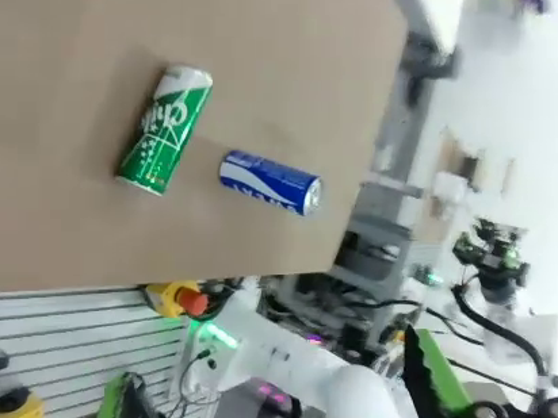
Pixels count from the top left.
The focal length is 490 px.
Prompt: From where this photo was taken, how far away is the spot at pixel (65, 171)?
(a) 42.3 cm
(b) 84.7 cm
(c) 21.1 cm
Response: (a)

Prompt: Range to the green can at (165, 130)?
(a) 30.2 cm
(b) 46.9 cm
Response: (b)

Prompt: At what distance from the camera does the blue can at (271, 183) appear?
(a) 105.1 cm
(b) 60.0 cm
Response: (b)

